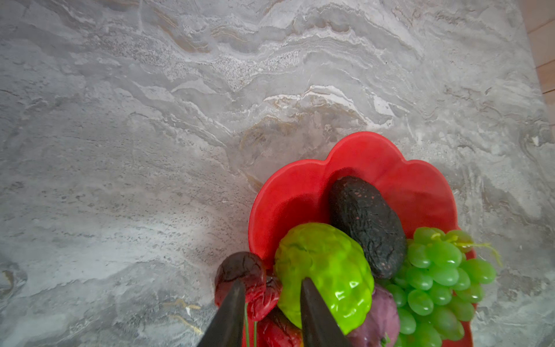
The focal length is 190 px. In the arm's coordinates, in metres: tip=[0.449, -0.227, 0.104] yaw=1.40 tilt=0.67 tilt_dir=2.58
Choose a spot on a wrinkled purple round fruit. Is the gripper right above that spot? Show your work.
Wrinkled purple round fruit: pixel (376, 333)
Where the gripper would land: (259, 278)
Offset right in the picture ≈ 0.097 m
Offset up in the picture ≈ -0.050 m
Picture right, in the arm's axes = (cos(yaw), sin(yaw)) = (cos(1.40), sin(1.40)) = (0.170, 0.985)
Picture up, in the arm's axes = (-sin(yaw), cos(yaw)) = (-0.985, 0.170)
Move = offset right · picture right + offset up · picture up = 0.097 · (0.170, 0.985) + (-0.050) · (-0.985, 0.170) = (0.066, 0.087) m
Goal = tip + move = (0.449, -0.227) + (0.066, 0.087) = (0.515, -0.140) m
Distance to move = √(0.066² + 0.087²) = 0.109 m
Lined up (within 0.02 m)? 0.109 ≥ 0.02, so no
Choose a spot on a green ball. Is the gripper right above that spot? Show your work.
Green ball: pixel (316, 252)
Where the gripper would land: (259, 278)
Offset right in the picture ≈ 0.043 m
Offset up in the picture ≈ 0.009 m
Picture right, in the arm's axes = (cos(yaw), sin(yaw)) = (cos(1.40), sin(1.40)) = (0.170, 0.985)
Picture up, in the arm's axes = (-sin(yaw), cos(yaw)) = (-0.985, 0.170)
Move = offset right · picture right + offset up · picture up = 0.043 · (0.170, 0.985) + 0.009 · (-0.985, 0.170) = (-0.002, 0.044) m
Goal = tip + move = (0.449, -0.227) + (-0.002, 0.044) = (0.447, -0.183) m
Distance to move = √((-0.002)² + 0.044²) = 0.044 m
Lined up (within 0.02 m)? 0.044 ≥ 0.02, so no
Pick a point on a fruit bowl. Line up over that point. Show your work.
Fruit bowl: pixel (413, 186)
Where the gripper would land: (259, 278)
Offset right in the picture ≈ 0.173 m
Offset up in the picture ≈ 0.059 m
Picture right, in the arm's axes = (cos(yaw), sin(yaw)) = (cos(1.40), sin(1.40)) = (0.170, 0.985)
Picture up, in the arm's axes = (-sin(yaw), cos(yaw)) = (-0.985, 0.170)
Move = offset right · picture right + offset up · picture up = 0.173 · (0.170, 0.985) + 0.059 · (-0.985, 0.170) = (-0.029, 0.180) m
Goal = tip + move = (0.449, -0.227) + (-0.029, 0.180) = (0.420, -0.047) m
Distance to move = √((-0.029)² + 0.180²) = 0.182 m
Lined up to begin with (within 0.02 m)? 0.182 ≥ 0.02, so no
